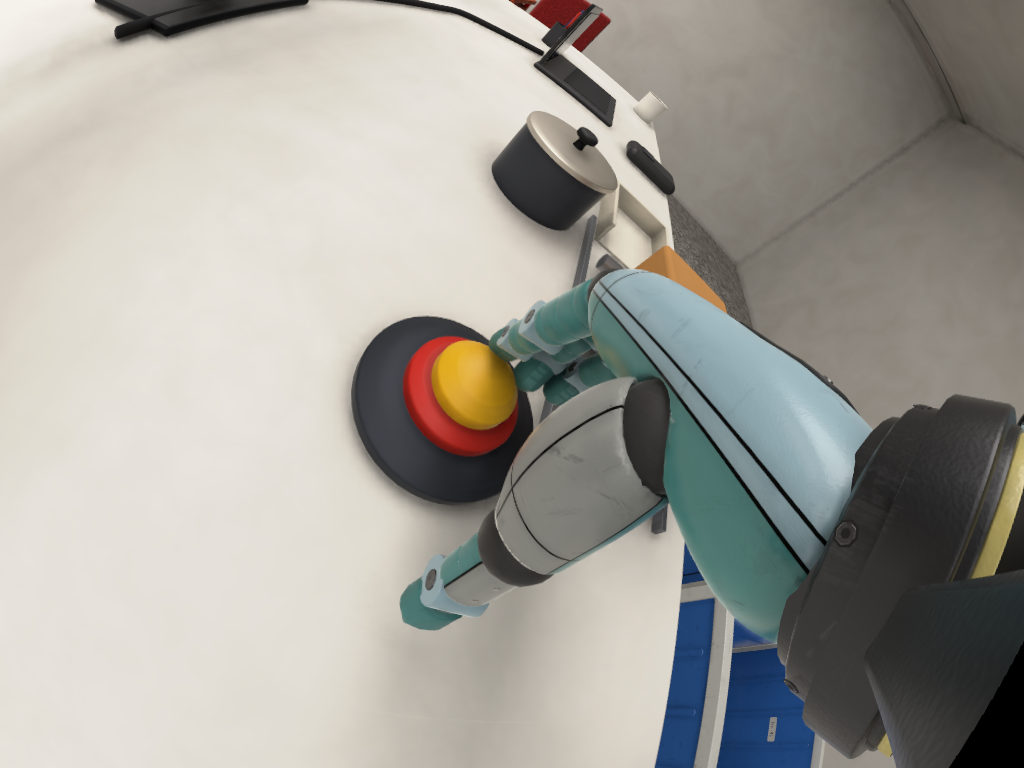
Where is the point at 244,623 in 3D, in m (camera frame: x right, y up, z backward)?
(-0.121, -0.109, -0.147)

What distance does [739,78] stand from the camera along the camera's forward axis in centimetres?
280.9

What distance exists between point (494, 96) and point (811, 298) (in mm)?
3679

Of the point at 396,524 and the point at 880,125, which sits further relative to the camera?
the point at 880,125

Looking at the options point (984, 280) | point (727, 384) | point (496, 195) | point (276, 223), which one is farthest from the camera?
point (984, 280)

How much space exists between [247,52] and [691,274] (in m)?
0.498

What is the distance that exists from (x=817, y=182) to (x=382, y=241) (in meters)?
4.770

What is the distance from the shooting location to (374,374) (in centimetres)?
22.9

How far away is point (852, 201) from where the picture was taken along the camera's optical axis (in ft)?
9.954

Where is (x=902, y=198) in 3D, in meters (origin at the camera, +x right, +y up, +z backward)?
(3.519, 1.672, -2.460)

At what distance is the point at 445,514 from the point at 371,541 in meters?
0.048

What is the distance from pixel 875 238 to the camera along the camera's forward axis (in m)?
2.639

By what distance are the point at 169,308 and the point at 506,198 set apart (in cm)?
34.1

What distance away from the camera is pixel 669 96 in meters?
3.163

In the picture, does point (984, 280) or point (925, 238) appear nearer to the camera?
point (984, 280)

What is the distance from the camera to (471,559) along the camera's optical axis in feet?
0.403

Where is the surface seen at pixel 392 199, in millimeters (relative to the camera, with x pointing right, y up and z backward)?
(-98, 152, -322)

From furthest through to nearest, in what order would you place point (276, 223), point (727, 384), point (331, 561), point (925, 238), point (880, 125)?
1. point (880, 125)
2. point (925, 238)
3. point (276, 223)
4. point (331, 561)
5. point (727, 384)

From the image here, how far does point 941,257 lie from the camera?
1.963m

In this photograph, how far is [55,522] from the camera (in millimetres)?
106

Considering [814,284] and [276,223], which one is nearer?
[276,223]

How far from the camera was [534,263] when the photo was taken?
0.399m

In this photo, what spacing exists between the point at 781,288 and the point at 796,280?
0.177 meters
